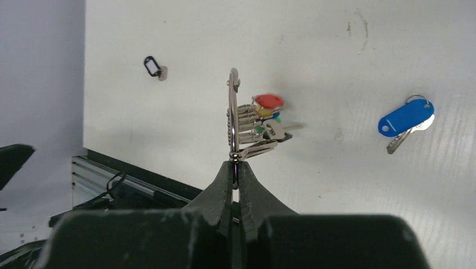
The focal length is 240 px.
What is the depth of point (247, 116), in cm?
23.6
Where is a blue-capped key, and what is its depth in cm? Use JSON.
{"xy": [415, 112], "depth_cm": 22.5}
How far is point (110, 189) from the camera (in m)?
0.54
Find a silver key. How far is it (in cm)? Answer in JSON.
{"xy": [424, 125], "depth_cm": 22.8}
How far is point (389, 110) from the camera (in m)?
0.24
